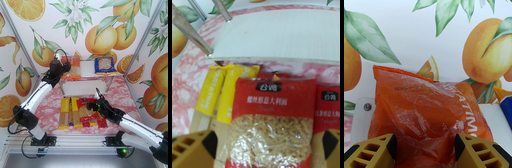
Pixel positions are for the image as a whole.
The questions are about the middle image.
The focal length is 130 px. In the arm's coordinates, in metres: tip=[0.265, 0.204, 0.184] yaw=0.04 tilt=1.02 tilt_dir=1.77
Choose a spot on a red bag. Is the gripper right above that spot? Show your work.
Red bag: pixel (273, 104)
Where the gripper would land: (289, 142)
Error right in the picture ≈ -0.024 m
Error up in the picture ≈ 0.069 m
Picture right, in the arm's axes = (cos(yaw), sin(yaw)) = (cos(0.04), sin(0.04)) = (0.999, 0.040)
Picture up, in the arm's axes = (-sin(yaw), cos(yaw)) = (-0.040, 0.999)
Move = error right × picture right + error up × picture up = -0.024 × (0.999, 0.040) + 0.069 × (-0.040, 0.999) = (-0.027, 0.068) m
New position = tip + move = (0.265, 0.204) + (-0.027, 0.068) = (0.238, 0.272) m
Length of the move = √((-0.027)² + 0.068²) = 0.073 m
Lined up (within 0.02 m)? 0.073 ≥ 0.02, so no
